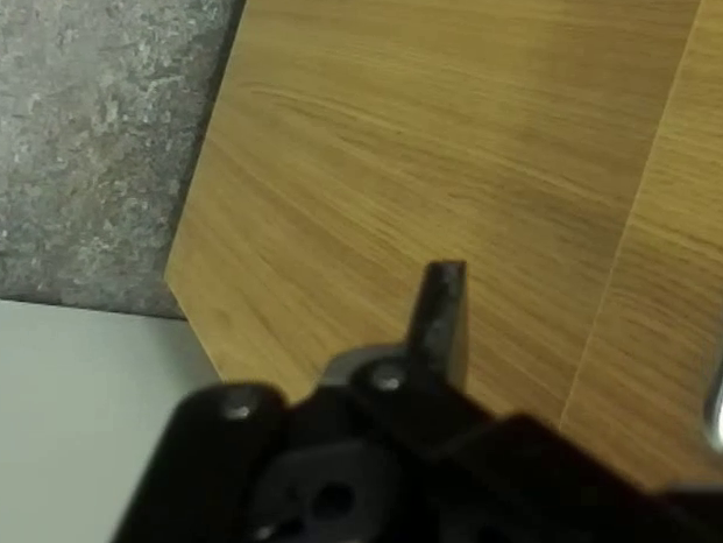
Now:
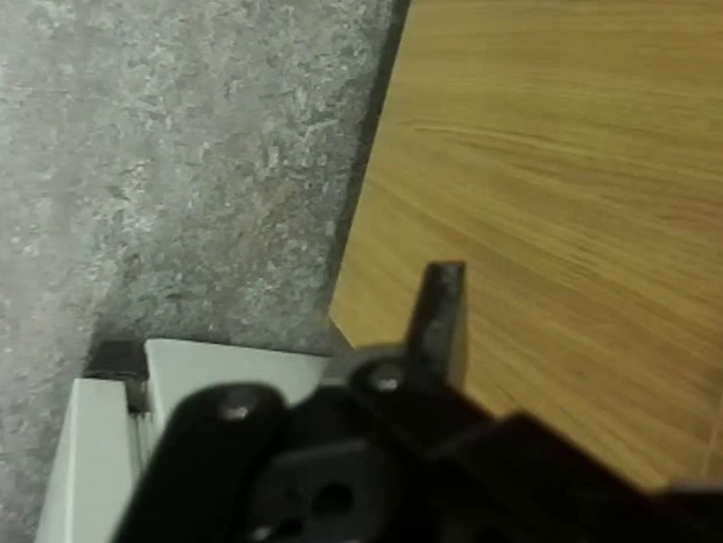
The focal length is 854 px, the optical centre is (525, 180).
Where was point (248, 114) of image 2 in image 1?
[84, 66]
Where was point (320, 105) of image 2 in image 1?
[165, 59]
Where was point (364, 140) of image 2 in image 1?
[210, 97]
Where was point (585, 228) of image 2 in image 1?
[390, 203]
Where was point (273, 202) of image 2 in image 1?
[111, 158]
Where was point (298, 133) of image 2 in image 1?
[140, 88]
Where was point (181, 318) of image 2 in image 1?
[5, 277]
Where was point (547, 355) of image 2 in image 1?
[350, 327]
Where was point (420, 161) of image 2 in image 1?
[256, 125]
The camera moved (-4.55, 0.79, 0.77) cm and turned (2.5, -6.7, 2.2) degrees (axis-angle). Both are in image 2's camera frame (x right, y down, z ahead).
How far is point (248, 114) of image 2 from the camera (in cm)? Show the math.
Match in image 1: (84, 66)
Lens distortion: small
With the camera's turn undone = (84, 66) rotated by (-2.5, 6.7, -2.2) degrees = (202, 123)
Parallax in x = 202 − 248 = -46 px
Pixels from centre = 202 − 525 = -323 px
Depth = (focal length × move right − pixels from centre × move ahead) / parallax = (854 × (-4.55) − (-323) × 0.77) / (-46) = (-3885.7 − (-248.71)) / (-46) = -3636.99 / (-46) = 79.1 cm
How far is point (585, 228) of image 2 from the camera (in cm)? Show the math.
Match in image 1: (390, 203)
Lens distortion: small
With the camera's turn undone = (390, 203) rotated by (-2.5, 6.7, -2.2) degrees = (492, 243)
Parallax in x = 492 − 585 = -93 px
Pixels from centre = 492 − 525 = -33 px
Depth = (focal length × move right − pixels from centre × move ahead) / parallax = (854 × (-4.55) − (-33) × 0.77) / (-93) = (-3885.7 − (-25.41)) / (-93) = -3860.29 / (-93) = 41.5 cm
